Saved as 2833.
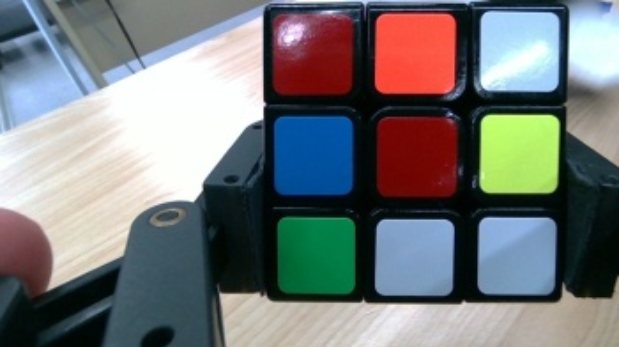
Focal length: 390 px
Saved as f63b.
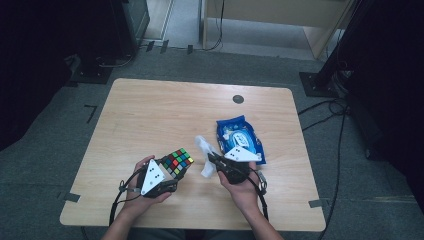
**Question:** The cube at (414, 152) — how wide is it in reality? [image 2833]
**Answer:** 1.7 cm

